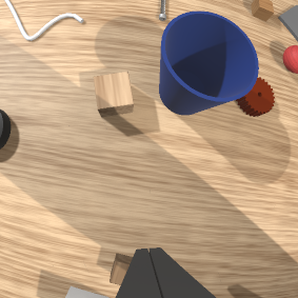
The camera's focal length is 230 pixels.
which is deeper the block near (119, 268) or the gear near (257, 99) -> gear
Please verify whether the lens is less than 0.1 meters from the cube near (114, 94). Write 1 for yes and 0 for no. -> 0
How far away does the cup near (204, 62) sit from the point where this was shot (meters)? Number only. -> 0.225
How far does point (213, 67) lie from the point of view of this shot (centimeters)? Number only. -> 22.0
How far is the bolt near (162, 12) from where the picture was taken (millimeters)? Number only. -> 254
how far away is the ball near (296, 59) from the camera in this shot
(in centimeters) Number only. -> 24.0
